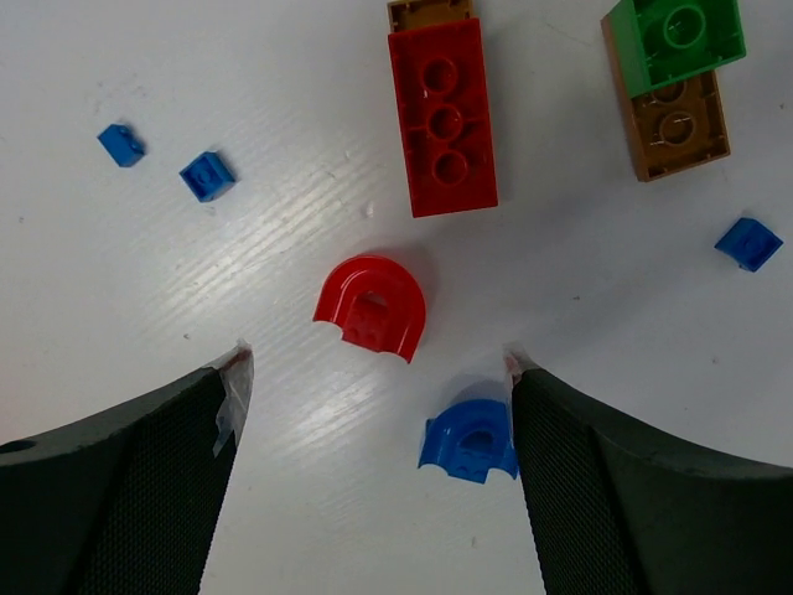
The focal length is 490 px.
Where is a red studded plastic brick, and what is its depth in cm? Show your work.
Pixel: (436, 61)
Endpoints: (433, 26), (459, 211)
Span in the image = √((459 − 433)² + (211 − 26)²) = 187 px
True span ≈ 6.3 cm
Depth = focal length × true span ÷ span in the image = 490 × 6.3 ÷ 187 = 16.5 cm
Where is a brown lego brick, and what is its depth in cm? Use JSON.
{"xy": [675, 129], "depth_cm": 18.6}
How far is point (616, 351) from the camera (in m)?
0.217
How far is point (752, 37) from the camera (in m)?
0.182
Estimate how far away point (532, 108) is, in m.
0.196
